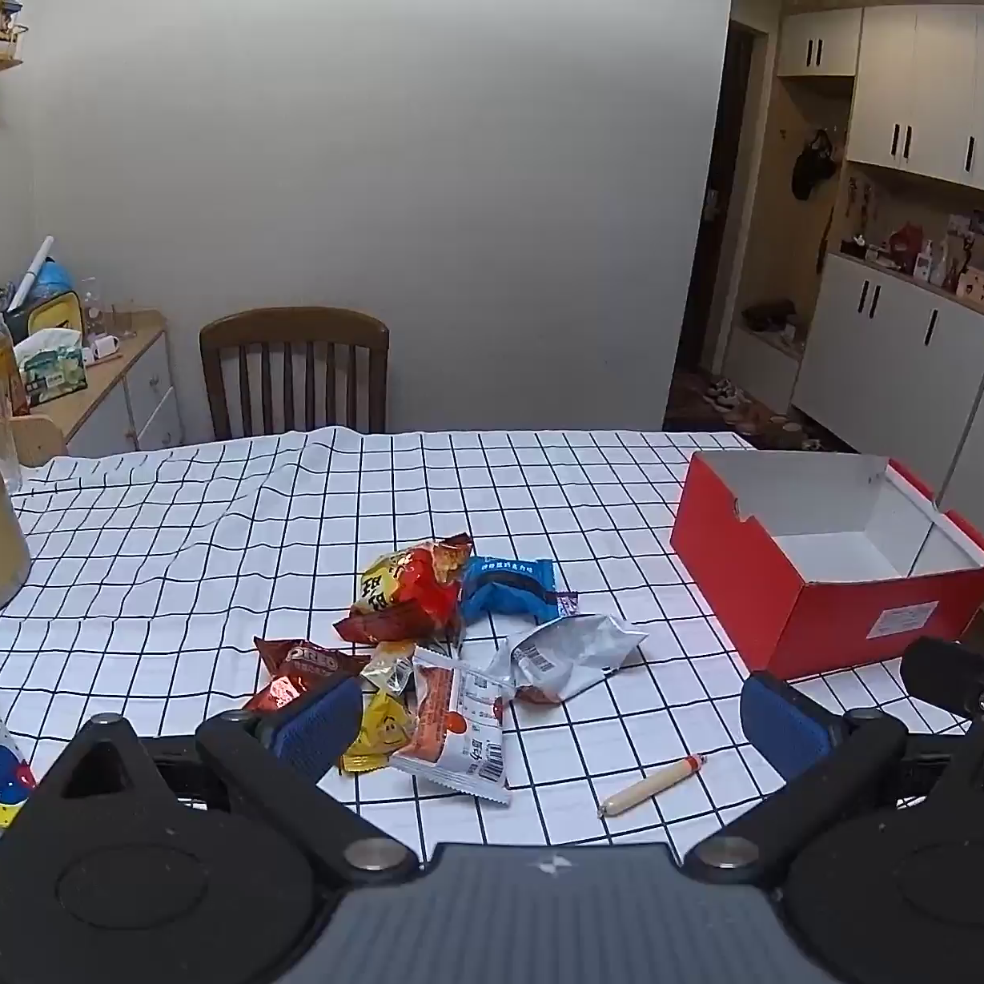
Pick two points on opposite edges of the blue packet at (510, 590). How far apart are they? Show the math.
True size ≈ 4.3 cm
Endpoints: (510, 560), (510, 613)
Size in pixels = 613 − 560 = 53 px
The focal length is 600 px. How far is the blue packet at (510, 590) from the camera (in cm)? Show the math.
Distance from the camera = focal length × true size / size in pixels = 600 × 4.3 / 53 = 48.7 cm
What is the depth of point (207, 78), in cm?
78.4
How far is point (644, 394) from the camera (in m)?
1.545
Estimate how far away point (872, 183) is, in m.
2.093
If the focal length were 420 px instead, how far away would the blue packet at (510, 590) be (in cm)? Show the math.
Distance from the camera = focal length × true size / size in pixels = 420 × 4.3 / 53 = 34.1 cm
